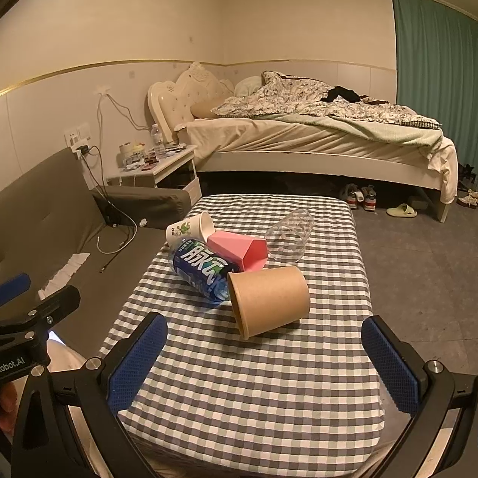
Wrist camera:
Q: Counting sideways only, which of the blue-labelled bottle @ <194, 262> or the brown paper cup @ <270, 298> sits farther from the left side of the frame?
A: The brown paper cup
Q: To switch this shot from landscape to portrait, suppose you rotate it a quarter turn to the right, clockwise. Would the brown paper cup @ <270, 298> then sit above or below the blue-labelled bottle @ <194, 262>?
A: Below
Q: If your eyes travel up the frame, which of the white printed cup @ <199, 226> or the brown paper cup @ <270, 298> is the final one they meet?
A: The white printed cup
Q: Does the brown paper cup @ <270, 298> fall short of being as far from the camera as the white printed cup @ <199, 226>?
A: Yes
